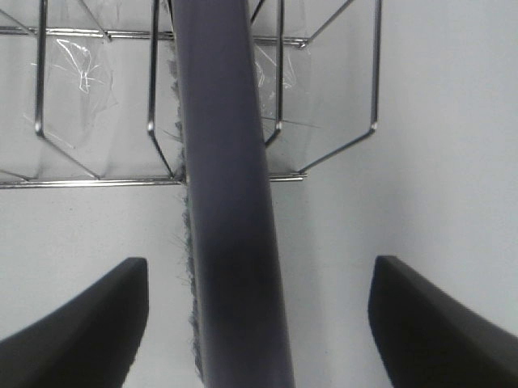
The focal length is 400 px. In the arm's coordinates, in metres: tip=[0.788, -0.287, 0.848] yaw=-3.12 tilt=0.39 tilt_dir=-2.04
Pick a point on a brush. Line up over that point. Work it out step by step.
Brush: at (231, 243)
Where the gripper would land: (249, 271)
Offset right in the picture: about -0.006 m
Offset up in the picture: about 0.009 m
Picture right, in the arm's axes = (cos(yaw), sin(yaw)) = (cos(-3.12), sin(-3.12)) = (-1.000, -0.022)
Picture up, in the arm's axes = (-sin(yaw), cos(yaw)) = (0.022, -1.000)
Move = offset right * picture right + offset up * picture up = -0.006 * (-1.000, -0.022) + 0.009 * (0.022, -1.000) = (0.006, -0.009) m
Target = tip + move = (0.788, -0.287) + (0.006, -0.009) = (0.794, -0.296) m
Length of the move = sqrt(0.006^2 + (-0.009)^2) = 0.011 m
Already lined up (within 0.02 m)? 0.011 < 0.02, so yes
